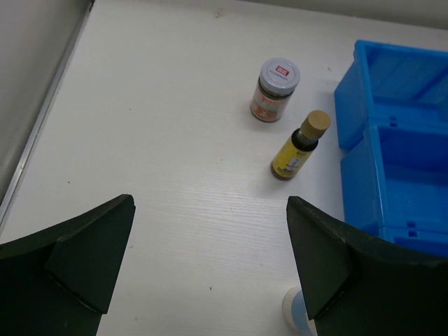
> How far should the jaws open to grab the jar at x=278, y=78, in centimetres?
5.5 cm
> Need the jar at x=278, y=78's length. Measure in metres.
0.106 m
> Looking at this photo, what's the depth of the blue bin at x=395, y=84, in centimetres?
50.4 cm
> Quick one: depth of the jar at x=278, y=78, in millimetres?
415 mm
